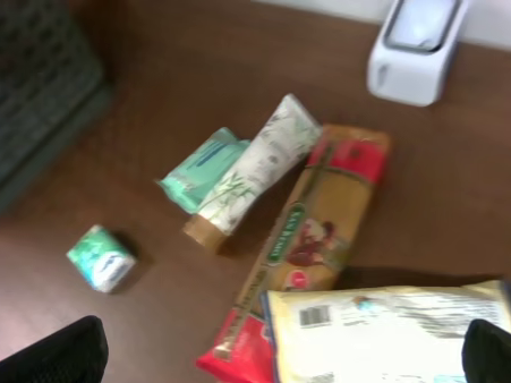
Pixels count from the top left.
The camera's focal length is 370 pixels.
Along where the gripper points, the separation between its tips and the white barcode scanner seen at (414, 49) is 41 centimeters.
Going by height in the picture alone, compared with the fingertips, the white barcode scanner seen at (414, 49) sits higher.
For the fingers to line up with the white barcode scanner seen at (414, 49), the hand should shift 15 centimeters right.
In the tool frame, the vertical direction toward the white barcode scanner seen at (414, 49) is up.
